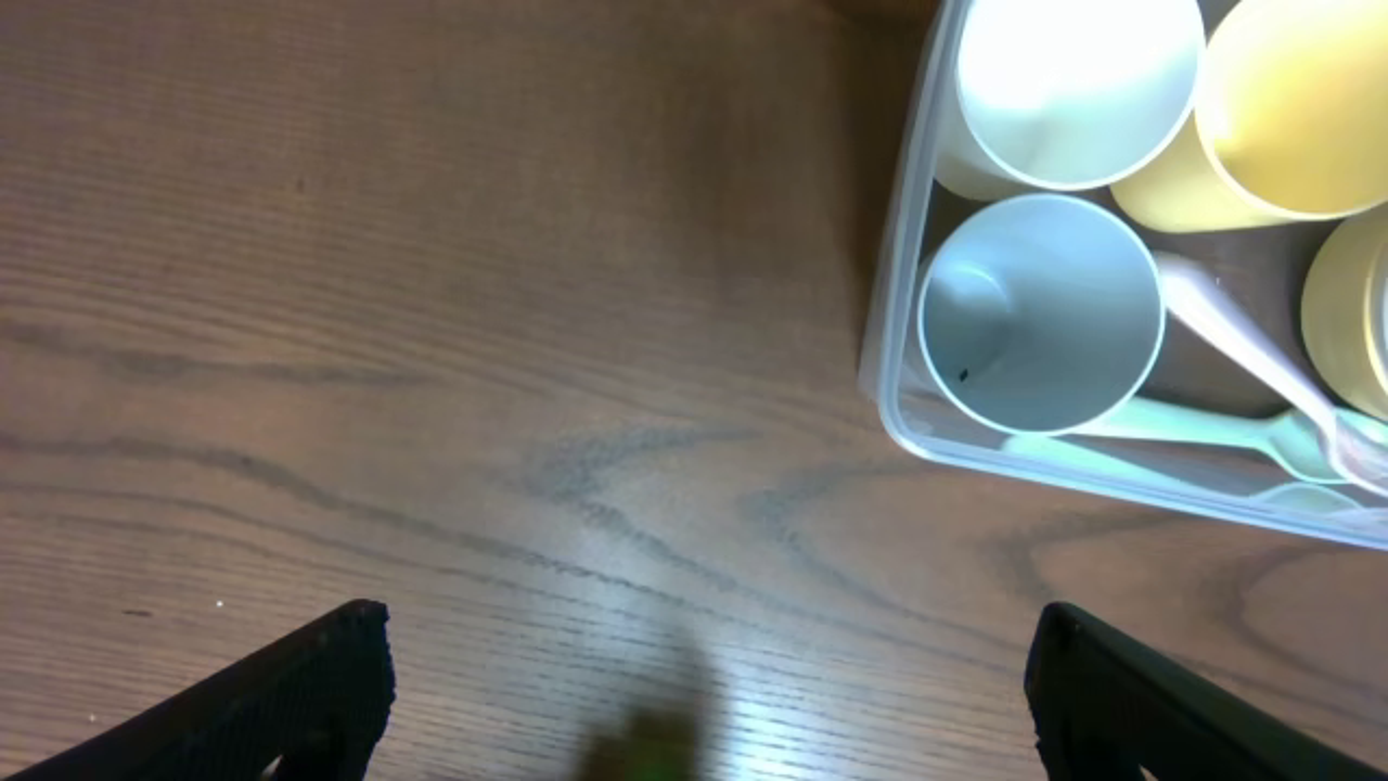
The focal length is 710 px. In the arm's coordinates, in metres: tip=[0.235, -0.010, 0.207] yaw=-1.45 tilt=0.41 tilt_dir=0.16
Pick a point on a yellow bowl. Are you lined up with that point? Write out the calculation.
Yellow bowl: at (1341, 296)
Spot straight below the gripper: (702, 444)
Gap right in the image ≈ 0.247 m
Gap up in the image ≈ 0.066 m
Image right, in the arm's axes = (cos(yaw), sin(yaw)) = (cos(-1.45), sin(-1.45)) = (0.121, -0.993)
Image up, in the arm's axes = (-sin(yaw), cos(yaw)) = (0.993, 0.121)
Move = gap right × image right + gap up × image up = 0.247 × (0.121, -0.993) + 0.066 × (0.993, 0.121) = (0.095, -0.237) m
New position = tip + move = (0.235, -0.010) + (0.095, -0.237) = (0.330, -0.247) m
Length of the move = √(0.095² + (-0.237)²) = 0.255 m
Lined up (within 0.02 m)? 0.255 ≥ 0.02, so no
